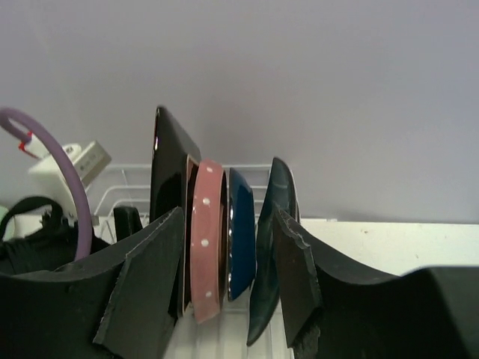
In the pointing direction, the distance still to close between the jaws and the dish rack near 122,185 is 0.225 meters.
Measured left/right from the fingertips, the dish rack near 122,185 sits 0.192 meters to the left.
